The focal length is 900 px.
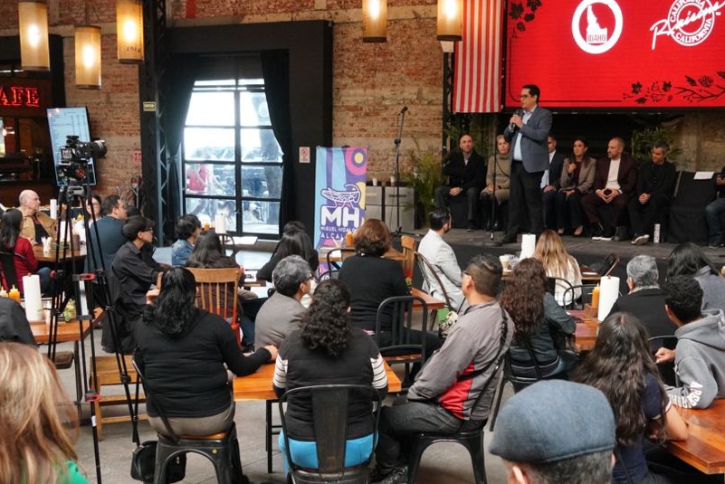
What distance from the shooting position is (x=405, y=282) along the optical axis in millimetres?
5768

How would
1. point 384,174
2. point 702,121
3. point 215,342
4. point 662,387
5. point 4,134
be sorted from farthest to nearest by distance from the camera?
point 4,134, point 384,174, point 702,121, point 215,342, point 662,387

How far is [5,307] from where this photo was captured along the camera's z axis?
12.8 feet

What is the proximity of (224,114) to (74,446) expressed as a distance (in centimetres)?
1289

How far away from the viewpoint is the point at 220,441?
422cm

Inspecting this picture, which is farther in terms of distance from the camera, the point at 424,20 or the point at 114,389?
the point at 424,20

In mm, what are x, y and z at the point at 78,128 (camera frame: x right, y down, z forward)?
(-4465, -1777, 14951)

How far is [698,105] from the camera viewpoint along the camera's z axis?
10070 millimetres

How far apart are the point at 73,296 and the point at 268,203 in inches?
328

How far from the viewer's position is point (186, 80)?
14.5 meters

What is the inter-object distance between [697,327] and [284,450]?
1882 mm

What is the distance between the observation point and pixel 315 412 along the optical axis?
12.3ft

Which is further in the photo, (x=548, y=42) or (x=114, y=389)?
(x=548, y=42)

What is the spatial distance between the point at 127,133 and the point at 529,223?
734cm

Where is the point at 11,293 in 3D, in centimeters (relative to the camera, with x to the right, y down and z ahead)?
(-228, 35, 613)

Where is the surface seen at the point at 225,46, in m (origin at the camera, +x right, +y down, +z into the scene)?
(-1.99, -2.87, 13.83)

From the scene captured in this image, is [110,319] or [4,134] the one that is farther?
[4,134]

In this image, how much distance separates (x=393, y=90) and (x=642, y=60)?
11.8 feet

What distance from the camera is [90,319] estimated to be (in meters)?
5.93

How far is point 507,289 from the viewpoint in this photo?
475 centimetres

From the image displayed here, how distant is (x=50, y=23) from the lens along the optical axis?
51.5ft

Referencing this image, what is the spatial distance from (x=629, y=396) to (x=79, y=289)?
11.8 ft

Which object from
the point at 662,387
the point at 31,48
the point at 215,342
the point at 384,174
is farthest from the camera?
the point at 384,174
